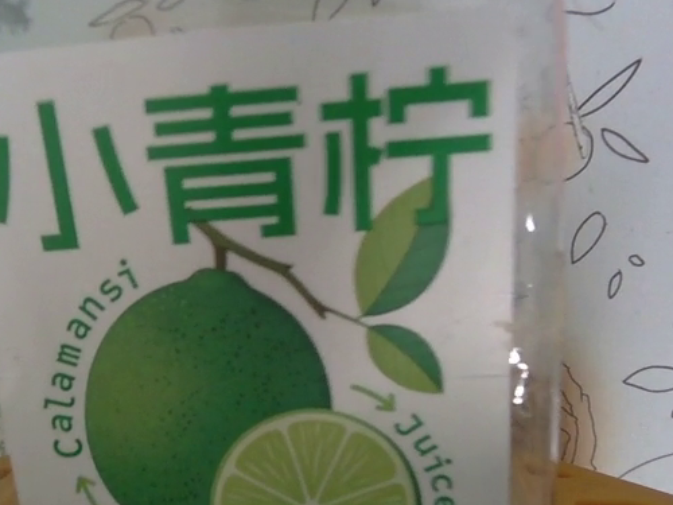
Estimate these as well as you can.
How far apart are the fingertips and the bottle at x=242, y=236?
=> 55 mm
